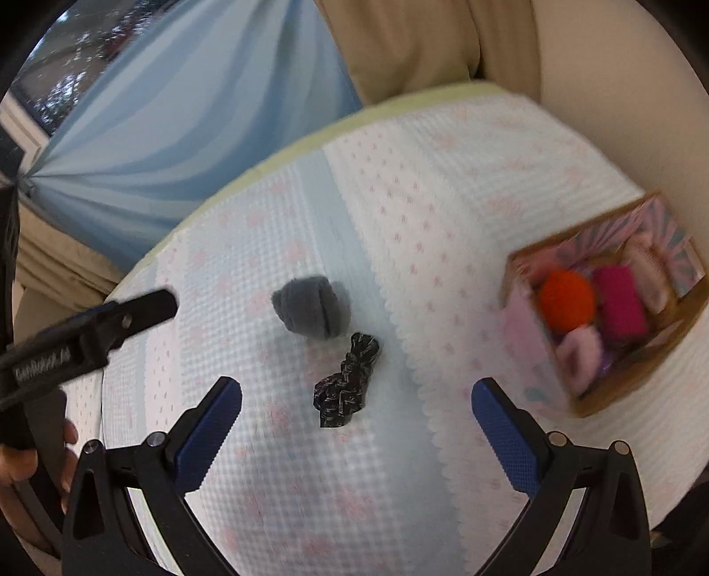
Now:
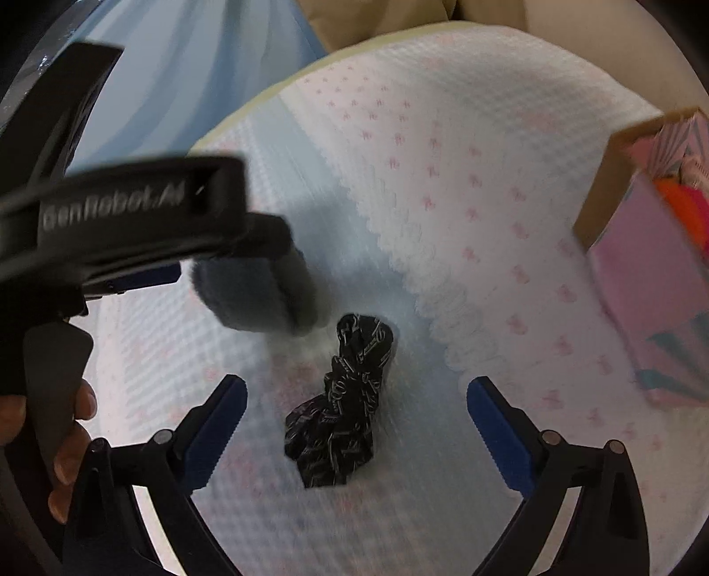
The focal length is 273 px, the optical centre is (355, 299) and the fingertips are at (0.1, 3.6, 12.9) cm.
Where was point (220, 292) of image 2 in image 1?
[291, 312]
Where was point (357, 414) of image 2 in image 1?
[355, 383]
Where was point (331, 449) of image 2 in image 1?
[340, 400]
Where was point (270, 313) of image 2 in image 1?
[317, 326]
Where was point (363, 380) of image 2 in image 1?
[361, 366]
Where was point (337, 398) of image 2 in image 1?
[346, 374]
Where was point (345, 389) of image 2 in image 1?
[351, 370]
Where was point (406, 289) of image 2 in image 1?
[391, 321]
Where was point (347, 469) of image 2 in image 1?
[347, 412]
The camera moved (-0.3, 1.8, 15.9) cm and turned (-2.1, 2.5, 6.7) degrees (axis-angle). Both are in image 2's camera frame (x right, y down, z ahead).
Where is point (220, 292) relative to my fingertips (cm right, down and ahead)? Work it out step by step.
Same point in image 1: (291, 312)
Lens distortion: too large to triangulate
Depth by eye: about 15.6 cm
Right of the camera: about -8.5 cm
Down from the camera: about -0.4 cm
Offset = (right, down, depth) - fingertips = (-8.5, -0.4, 15.6) - (0.1, 3.6, 12.9) = (-8.6, -4.0, 2.7) cm
Is that point where the fingertips would close? no
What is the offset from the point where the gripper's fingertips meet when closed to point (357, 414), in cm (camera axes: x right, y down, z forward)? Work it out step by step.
Same point in image 1: (355, 383)
Lens distortion: small
Without the rotation = (355, 383) rotated by (2.1, -2.5, -6.7) degrees = (352, 372)
Shift in y = 372 - 414 = -42 px
Pixels from centre = 372 - 299 = 73 px
Depth = (focal length * move down - pixels from centre * move ahead) / shift = (273 * 1.8 - 73 * 15.9) / (-42) = (491.4 - 1160.7) / (-42) = -669.3 / (-42) = 15.9 cm
Right of the camera: about 0.1 cm
Down from the camera: about 7.2 cm
Offset = (right, down, depth) - fingertips = (0.1, 7.2, 15.9) - (0.1, 3.6, 12.9) = (0.0, 3.6, 3.0) cm
Is that point where the fingertips would close? no
